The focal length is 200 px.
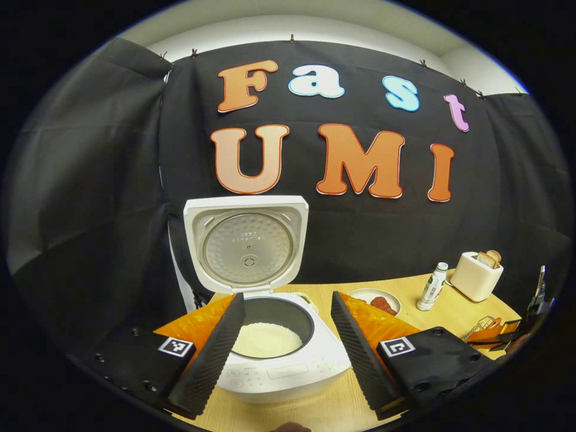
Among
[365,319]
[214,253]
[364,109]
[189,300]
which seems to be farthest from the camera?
[189,300]

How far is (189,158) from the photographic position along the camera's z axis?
737 mm

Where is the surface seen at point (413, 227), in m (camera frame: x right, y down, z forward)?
(0.514, 0.052, 0.667)

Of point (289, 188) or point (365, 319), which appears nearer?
point (365, 319)

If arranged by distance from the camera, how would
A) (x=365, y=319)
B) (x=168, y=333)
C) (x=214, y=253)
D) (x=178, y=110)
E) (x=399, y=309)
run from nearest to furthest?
(x=168, y=333) < (x=365, y=319) < (x=214, y=253) < (x=399, y=309) < (x=178, y=110)

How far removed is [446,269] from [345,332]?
0.554 meters

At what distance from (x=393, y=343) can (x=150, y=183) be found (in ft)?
3.010

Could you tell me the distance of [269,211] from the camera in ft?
1.148

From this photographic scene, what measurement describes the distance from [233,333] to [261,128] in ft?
2.404

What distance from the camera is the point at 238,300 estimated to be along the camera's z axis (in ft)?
0.438

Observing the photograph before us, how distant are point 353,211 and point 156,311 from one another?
992 mm

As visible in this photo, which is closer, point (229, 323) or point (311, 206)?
point (229, 323)

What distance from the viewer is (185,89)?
624 millimetres

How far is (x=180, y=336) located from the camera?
0.072m

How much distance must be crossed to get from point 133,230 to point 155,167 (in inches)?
13.19

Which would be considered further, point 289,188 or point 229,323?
point 289,188

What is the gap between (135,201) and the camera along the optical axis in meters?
0.582

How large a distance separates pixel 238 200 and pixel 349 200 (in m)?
0.479

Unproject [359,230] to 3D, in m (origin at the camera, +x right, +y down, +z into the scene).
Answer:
(0.280, 0.064, 0.709)

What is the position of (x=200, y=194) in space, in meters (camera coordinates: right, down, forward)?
(-0.394, -0.110, 0.792)

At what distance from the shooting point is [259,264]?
402 mm

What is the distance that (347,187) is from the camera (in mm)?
677

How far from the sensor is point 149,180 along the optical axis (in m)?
0.662
